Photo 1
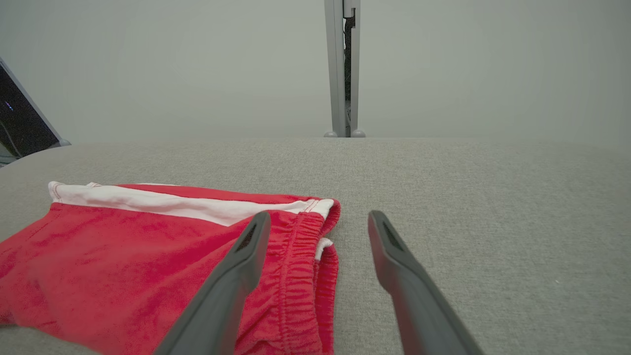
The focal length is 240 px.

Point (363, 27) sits 49.9 cm from the camera.
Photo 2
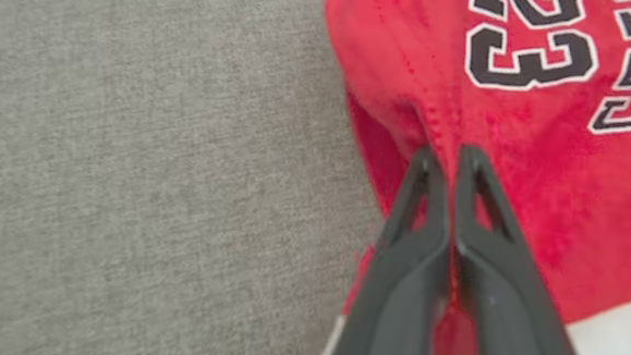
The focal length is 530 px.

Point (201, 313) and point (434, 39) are 8.2 cm apart.
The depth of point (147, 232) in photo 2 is 14.6 cm.
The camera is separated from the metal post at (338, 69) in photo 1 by 56.2 cm.
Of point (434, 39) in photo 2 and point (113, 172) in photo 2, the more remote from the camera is point (113, 172) in photo 2.
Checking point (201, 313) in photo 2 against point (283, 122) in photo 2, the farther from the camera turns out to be point (283, 122) in photo 2.
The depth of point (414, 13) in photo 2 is 12.1 cm.
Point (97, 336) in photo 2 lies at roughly 13.6 cm from the camera.
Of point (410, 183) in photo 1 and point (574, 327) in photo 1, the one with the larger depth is point (410, 183) in photo 1.
